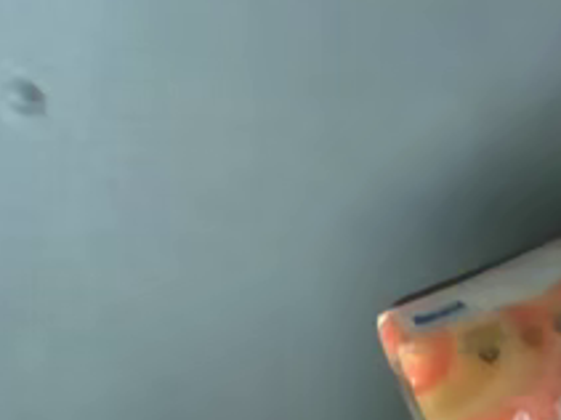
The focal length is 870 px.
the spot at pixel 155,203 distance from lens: 194mm.
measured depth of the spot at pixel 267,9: 185mm.
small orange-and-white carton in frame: Yes.
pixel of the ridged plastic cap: Ridged plastic cap not visible.
